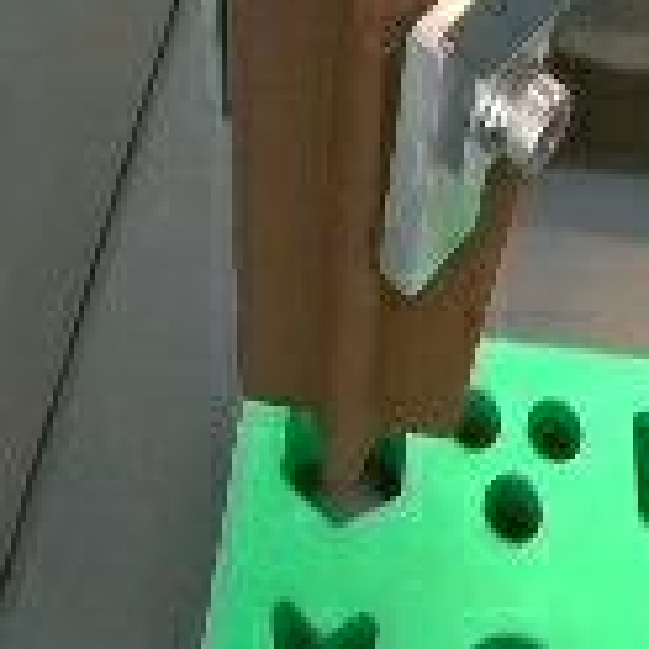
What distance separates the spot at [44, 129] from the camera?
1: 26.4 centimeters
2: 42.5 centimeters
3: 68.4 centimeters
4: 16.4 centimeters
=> 2
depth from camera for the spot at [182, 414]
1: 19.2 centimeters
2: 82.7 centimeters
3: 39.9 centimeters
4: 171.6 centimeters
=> 3
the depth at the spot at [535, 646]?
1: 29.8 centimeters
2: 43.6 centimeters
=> 1
